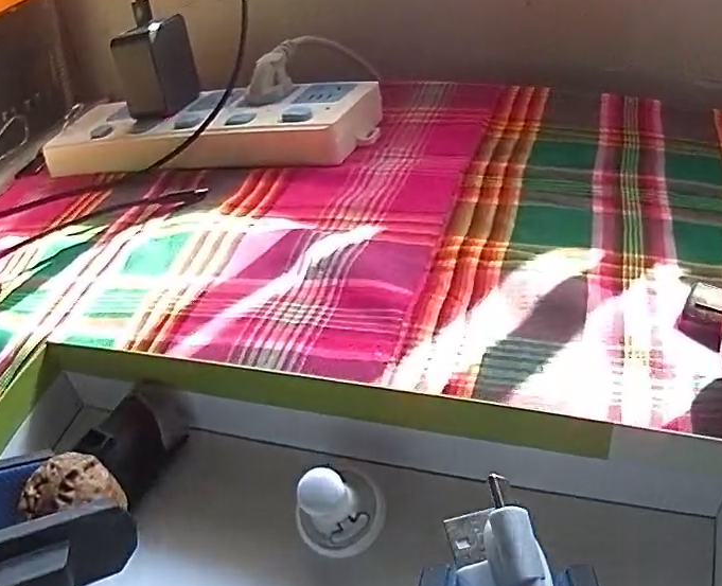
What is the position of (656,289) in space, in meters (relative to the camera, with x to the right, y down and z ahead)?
(0.120, -0.004, 0.248)

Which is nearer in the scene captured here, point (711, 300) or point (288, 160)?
point (711, 300)

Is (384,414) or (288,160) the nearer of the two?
(384,414)

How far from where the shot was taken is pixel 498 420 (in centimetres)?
16.6

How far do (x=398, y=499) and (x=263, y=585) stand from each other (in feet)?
0.156

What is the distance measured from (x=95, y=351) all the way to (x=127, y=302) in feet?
0.272

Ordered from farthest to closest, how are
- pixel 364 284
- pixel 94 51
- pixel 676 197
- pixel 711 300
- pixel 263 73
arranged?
1. pixel 94 51
2. pixel 263 73
3. pixel 676 197
4. pixel 364 284
5. pixel 711 300

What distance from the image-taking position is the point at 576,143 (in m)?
0.362

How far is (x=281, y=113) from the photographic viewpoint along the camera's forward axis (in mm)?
387

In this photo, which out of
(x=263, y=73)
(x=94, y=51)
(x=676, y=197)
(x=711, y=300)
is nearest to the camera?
(x=711, y=300)

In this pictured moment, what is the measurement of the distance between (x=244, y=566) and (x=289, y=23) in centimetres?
45.3

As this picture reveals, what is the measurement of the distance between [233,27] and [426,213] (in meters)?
0.323

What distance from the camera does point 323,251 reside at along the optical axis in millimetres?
294

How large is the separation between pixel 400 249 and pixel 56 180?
1.024 ft

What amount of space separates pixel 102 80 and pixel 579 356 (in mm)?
561

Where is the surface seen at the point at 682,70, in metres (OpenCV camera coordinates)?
(0.219, -0.172, 0.414)

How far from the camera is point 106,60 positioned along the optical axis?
586mm

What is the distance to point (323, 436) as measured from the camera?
0.650 ft

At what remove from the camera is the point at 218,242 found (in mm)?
323

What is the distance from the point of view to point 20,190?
0.470 metres

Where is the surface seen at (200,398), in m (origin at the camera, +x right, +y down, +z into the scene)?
(-0.054, 0.033, 0.210)

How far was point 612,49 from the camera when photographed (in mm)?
428

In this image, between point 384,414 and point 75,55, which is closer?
point 384,414
